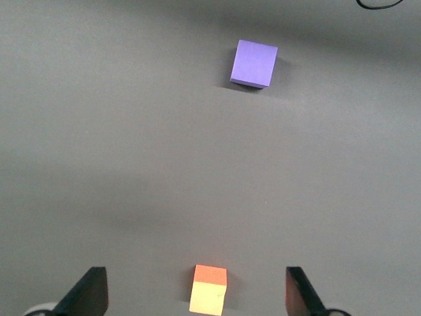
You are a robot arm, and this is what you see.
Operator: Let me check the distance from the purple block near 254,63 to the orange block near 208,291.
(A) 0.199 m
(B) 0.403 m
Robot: (B)
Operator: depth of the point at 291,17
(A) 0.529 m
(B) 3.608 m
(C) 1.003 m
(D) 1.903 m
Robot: (A)
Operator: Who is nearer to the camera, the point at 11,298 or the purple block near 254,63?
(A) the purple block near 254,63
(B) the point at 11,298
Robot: (A)
